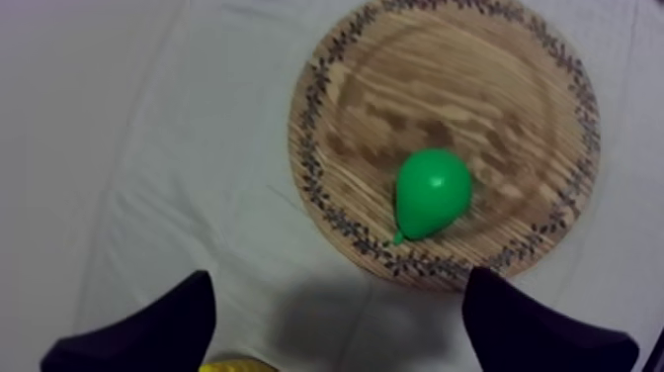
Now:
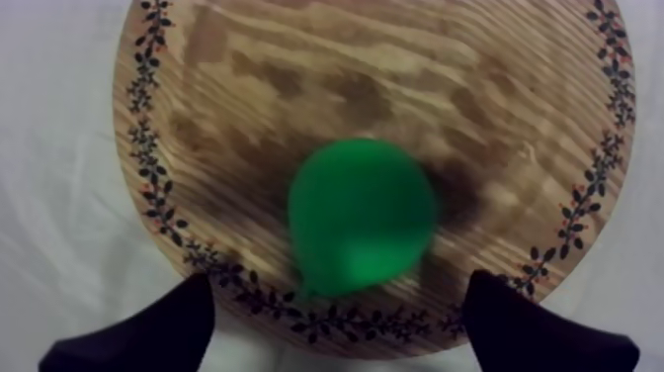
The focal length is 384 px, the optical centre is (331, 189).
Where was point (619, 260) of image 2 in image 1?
[596, 243]
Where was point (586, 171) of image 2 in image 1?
[566, 180]
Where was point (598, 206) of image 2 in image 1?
[574, 201]
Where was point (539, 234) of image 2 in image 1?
[537, 216]
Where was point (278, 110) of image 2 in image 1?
[391, 137]
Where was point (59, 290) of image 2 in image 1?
[214, 241]
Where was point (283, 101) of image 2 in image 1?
[394, 132]
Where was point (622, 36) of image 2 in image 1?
[592, 99]
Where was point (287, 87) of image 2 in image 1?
[396, 125]
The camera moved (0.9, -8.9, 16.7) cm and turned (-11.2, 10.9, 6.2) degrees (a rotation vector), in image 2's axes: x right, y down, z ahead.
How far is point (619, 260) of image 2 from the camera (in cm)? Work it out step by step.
Match in image 1: (596, 243)
Lens distortion: too large to triangulate
Depth by eye: about 20.8 cm
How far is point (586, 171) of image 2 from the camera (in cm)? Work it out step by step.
Match in image 1: (566, 180)
Lens distortion: too large to triangulate
Depth by eye: about 19.8 cm
